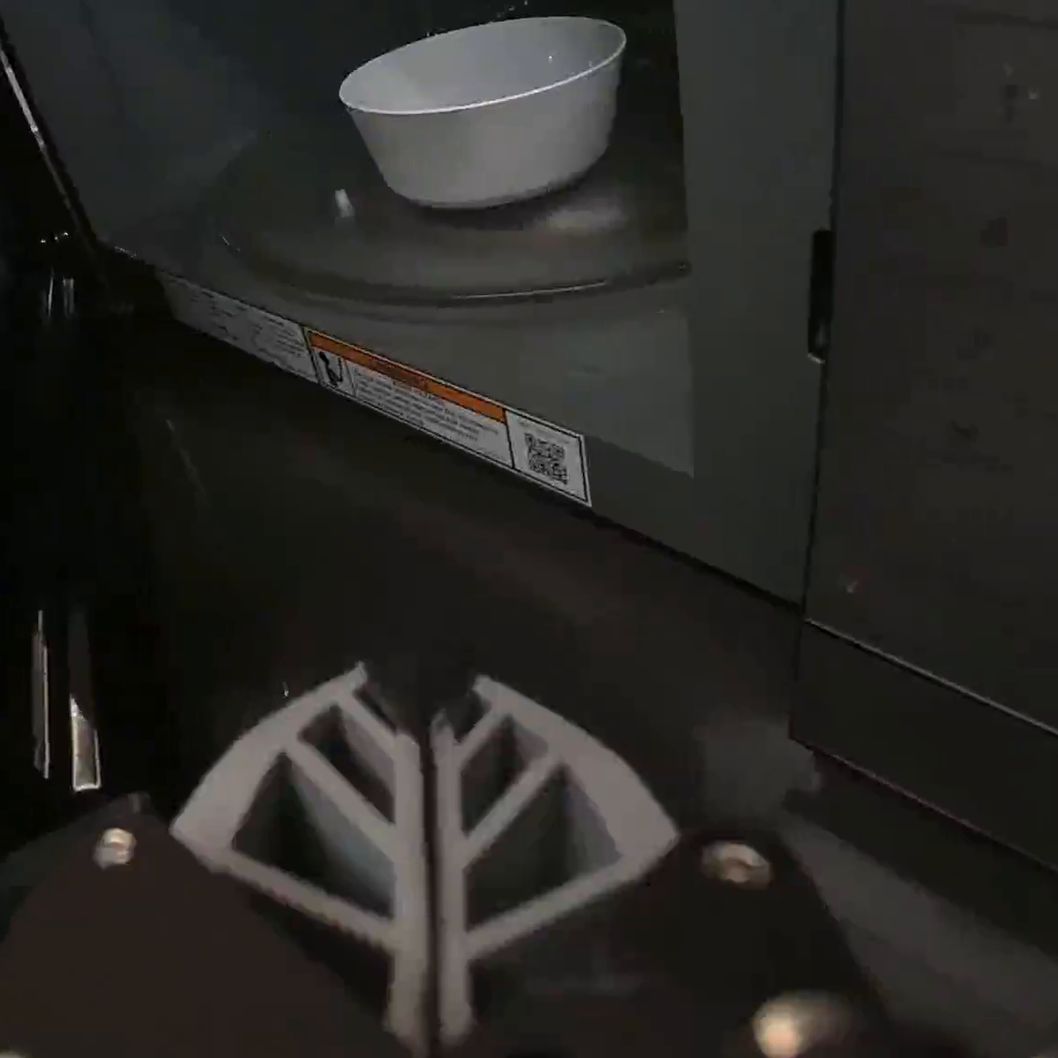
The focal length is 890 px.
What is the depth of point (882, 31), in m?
0.103
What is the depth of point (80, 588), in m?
0.261
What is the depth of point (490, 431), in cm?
29.0
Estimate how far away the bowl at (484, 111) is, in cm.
34.2
